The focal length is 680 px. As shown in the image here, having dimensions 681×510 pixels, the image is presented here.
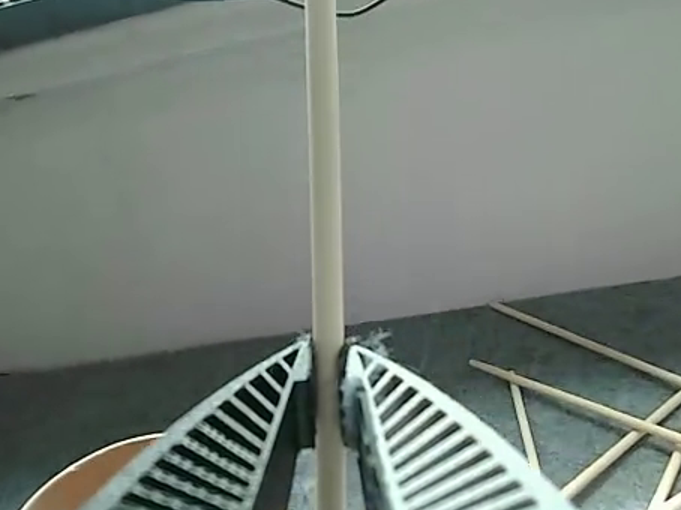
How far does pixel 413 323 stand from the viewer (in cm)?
52.4

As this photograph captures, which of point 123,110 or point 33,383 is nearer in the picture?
point 123,110

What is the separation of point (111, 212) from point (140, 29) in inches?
5.80

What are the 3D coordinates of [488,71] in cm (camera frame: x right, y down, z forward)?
(9.5, -11.8, 43.2)

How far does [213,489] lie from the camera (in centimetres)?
9.3

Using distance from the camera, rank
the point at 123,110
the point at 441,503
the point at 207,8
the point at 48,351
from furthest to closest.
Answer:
the point at 48,351 > the point at 123,110 > the point at 207,8 > the point at 441,503

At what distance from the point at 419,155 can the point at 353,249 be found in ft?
0.295

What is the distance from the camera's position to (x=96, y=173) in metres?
0.492

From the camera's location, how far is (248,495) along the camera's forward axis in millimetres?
93

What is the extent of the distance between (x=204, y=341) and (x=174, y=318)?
31mm

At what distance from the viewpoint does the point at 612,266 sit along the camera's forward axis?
19.52 inches

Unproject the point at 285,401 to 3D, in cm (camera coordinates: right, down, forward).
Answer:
(-0.9, 2.5, 11.6)

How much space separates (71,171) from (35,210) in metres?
0.048

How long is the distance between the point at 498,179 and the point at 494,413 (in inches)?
6.28

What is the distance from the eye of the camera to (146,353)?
0.577m

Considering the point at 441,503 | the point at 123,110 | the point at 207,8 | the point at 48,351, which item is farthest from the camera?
the point at 48,351

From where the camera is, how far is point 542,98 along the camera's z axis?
1.436 feet

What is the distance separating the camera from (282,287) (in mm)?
531

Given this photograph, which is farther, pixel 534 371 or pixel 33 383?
pixel 33 383

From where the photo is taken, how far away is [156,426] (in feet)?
1.632

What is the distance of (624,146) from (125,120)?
33.9cm

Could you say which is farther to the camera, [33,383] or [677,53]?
[33,383]

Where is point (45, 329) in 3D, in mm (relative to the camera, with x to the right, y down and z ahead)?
(-245, 62, 573)
